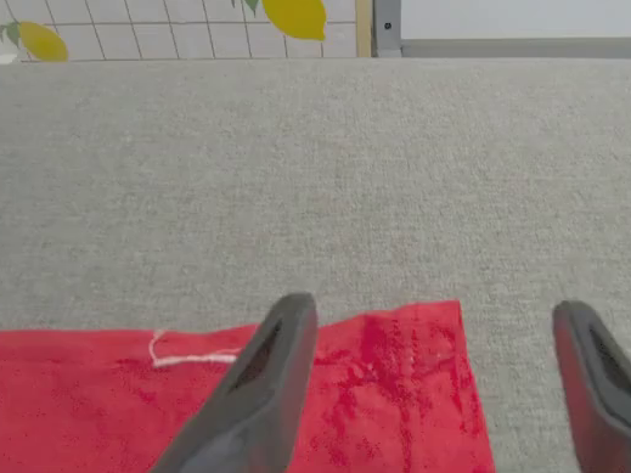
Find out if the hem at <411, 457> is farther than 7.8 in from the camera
no
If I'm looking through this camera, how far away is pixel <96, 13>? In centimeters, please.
83.4 cm
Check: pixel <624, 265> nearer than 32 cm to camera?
yes
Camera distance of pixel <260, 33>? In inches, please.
33.1 in
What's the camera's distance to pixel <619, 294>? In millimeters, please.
190 mm
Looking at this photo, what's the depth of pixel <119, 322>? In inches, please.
7.6 in
